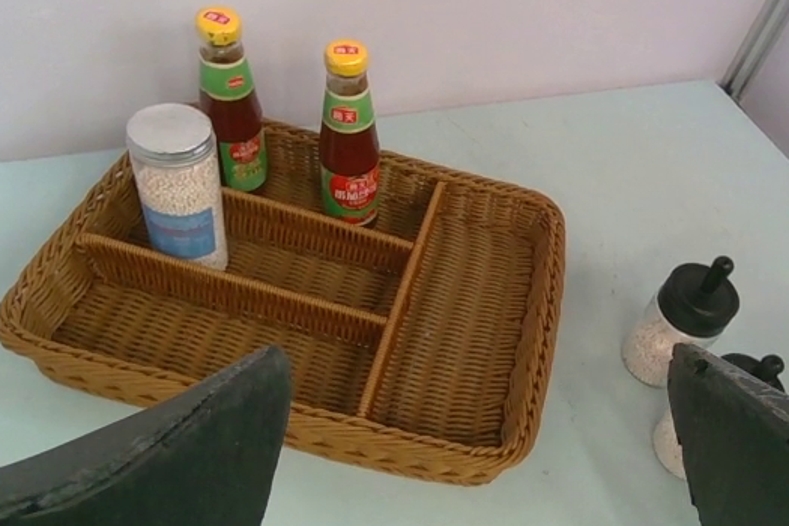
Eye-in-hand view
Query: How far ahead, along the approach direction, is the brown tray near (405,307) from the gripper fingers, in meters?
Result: Approximately 0.248 m.
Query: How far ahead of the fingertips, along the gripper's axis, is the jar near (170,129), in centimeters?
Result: About 29.7 cm, forward only.
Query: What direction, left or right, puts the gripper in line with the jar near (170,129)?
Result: The jar near (170,129)? left.
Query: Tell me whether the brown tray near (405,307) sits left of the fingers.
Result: yes
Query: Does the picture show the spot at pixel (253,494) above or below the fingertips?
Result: The spot at pixel (253,494) appears below the fingertips in the picture.
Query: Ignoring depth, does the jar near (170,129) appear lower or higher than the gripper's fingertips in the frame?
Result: In the frame, the jar near (170,129) appears higher than the gripper's fingertips.
